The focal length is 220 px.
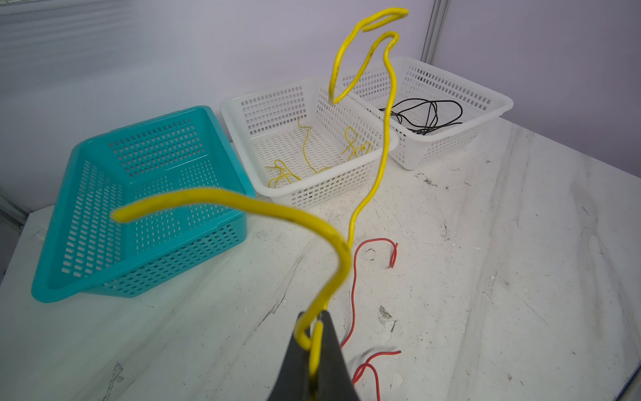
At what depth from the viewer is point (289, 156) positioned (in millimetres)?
540

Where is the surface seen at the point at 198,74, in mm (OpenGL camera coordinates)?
(-262, 257, -506)

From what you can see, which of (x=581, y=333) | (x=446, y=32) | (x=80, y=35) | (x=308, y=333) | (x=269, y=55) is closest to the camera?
(x=308, y=333)

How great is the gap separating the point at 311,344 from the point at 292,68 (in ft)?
2.099

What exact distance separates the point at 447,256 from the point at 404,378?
0.180m

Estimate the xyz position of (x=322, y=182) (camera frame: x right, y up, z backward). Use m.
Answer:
(0.013, 0.023, -0.371)

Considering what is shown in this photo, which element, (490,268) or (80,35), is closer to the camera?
(490,268)

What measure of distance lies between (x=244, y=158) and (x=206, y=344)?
0.258m

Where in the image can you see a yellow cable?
[385, 156]

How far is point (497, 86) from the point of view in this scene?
0.658 meters

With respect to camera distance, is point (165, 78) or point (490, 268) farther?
point (165, 78)

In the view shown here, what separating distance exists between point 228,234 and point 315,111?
406 mm

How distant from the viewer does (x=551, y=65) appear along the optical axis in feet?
1.795

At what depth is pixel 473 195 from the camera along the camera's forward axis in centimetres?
43.7

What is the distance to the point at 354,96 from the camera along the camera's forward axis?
50.5 cm

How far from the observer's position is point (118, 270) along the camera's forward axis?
0.850ft

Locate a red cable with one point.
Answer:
(354,277)

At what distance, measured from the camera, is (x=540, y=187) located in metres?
0.441

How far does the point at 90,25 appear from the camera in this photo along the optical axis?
1.285ft
